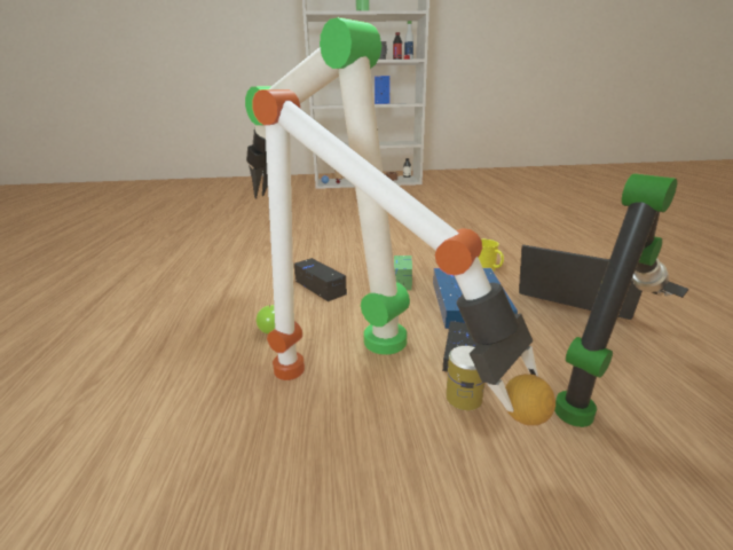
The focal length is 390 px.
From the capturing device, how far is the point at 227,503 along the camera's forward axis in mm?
610

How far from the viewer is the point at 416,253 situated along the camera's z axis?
5.104ft

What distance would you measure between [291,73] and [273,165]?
11.64 inches

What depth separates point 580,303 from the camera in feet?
3.700

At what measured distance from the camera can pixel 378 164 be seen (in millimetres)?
826

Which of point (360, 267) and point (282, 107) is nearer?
point (282, 107)

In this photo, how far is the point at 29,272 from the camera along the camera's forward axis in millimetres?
1460

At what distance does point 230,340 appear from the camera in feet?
3.347

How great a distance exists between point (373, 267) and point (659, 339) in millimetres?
755

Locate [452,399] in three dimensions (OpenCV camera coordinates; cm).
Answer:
(17.3, 24.9, 77.9)

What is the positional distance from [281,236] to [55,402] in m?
0.609

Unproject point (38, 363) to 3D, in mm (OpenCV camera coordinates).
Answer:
(-797, 216, 946)

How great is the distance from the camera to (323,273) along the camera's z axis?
1.233 m

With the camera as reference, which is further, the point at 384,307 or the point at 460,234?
the point at 384,307

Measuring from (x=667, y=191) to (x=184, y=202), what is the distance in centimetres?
243.2

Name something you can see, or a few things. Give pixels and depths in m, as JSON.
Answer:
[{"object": "laptop", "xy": [568, 279], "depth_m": 1.093}, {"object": "box", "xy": [403, 270], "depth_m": 1.235}, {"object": "can", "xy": [463, 380], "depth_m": 0.746}]

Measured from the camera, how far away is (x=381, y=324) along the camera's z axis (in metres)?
0.917

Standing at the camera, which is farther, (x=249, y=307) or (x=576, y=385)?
(x=249, y=307)
